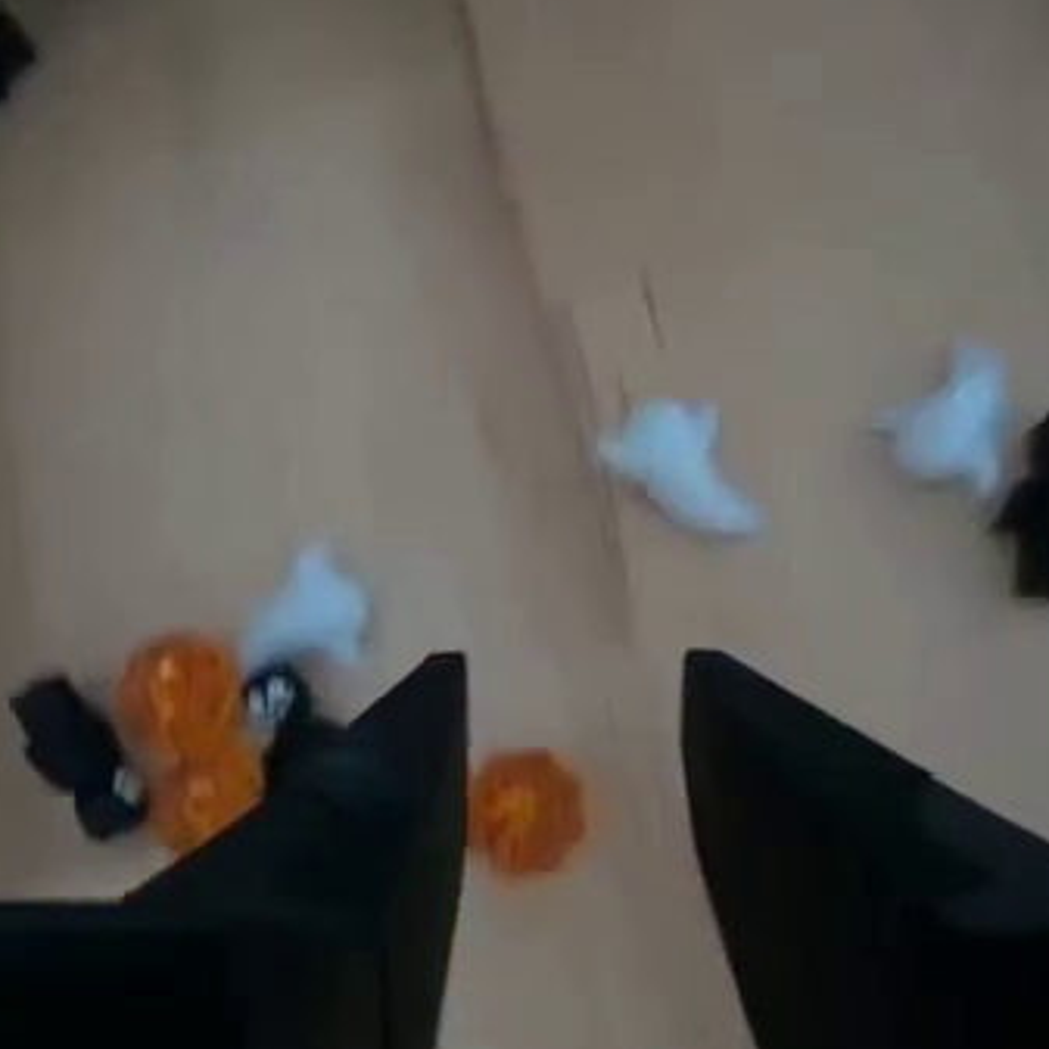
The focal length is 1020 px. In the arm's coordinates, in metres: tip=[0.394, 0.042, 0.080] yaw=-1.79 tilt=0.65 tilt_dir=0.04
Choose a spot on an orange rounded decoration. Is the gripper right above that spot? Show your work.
Orange rounded decoration: at (524, 801)
Going straight down, the gripper lands at: (622, 733)
Error right in the image ≈ -0.018 m
Error up in the image ≈ -0.012 m
Image right, in the arm's axes = (cos(yaw), sin(yaw)) = (cos(-1.79), sin(-1.79)) = (-0.217, -0.976)
Image up, in the arm's axes = (-sin(yaw), cos(yaw)) = (0.976, -0.217)
Move = error right · image right + error up · image up = -0.018 · (-0.217, -0.976) + (-0.012) · (0.976, -0.217) = (-0.008, 0.020) m
Target = tip + move = (0.394, 0.042) + (-0.008, 0.020) = (0.386, 0.062) m
Length of the move = √((-0.008)² + 0.020²) = 0.022 m
Lined up (within 0.02 m)? 0.022 ≥ 0.02, so no
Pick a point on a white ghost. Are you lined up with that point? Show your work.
White ghost: at (655, 452)
Going straight down, the gripper lands at: (622, 733)
Error right in the image ≈ 0.009 m
Error up in the image ≈ 0.051 m
Image right, in the arm's axes = (cos(yaw), sin(yaw)) = (cos(-1.79), sin(-1.79)) = (-0.217, -0.976)
Image up, in the arm's axes = (-sin(yaw), cos(yaw)) = (0.976, -0.217)
Move = error right · image right + error up · image up = 0.009 · (-0.217, -0.976) + 0.051 · (0.976, -0.217) = (0.048, -0.020) m
Target = tip + move = (0.394, 0.042) + (0.048, -0.020) = (0.442, 0.022) m
Length of the move = √(0.048² + (-0.020)²) = 0.052 m
Lined up (within 0.02 m)? 0.052 ≥ 0.02, so no
